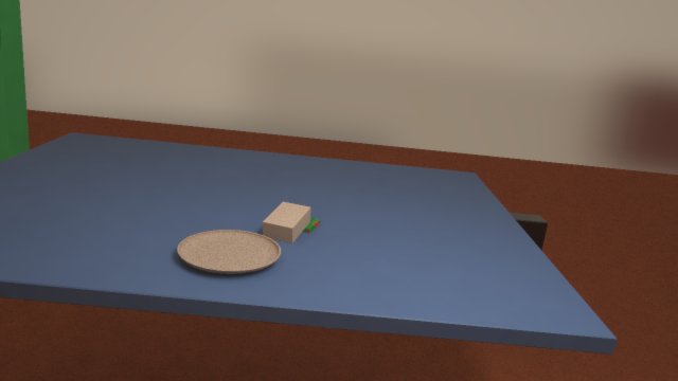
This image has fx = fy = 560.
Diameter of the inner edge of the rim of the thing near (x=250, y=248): 17 cm
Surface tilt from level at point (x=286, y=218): 8°
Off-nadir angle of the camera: 73°
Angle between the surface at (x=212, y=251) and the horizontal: 0°
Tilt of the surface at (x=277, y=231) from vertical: 7°
